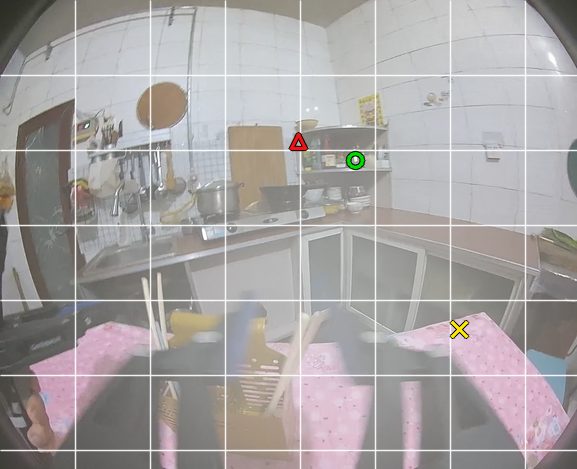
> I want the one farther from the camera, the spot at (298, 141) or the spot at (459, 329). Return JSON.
{"result": "spot at (298, 141)"}
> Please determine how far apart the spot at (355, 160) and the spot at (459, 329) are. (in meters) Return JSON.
{"result_m": 1.39}
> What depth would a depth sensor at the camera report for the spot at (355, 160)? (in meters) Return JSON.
{"result_m": 1.49}
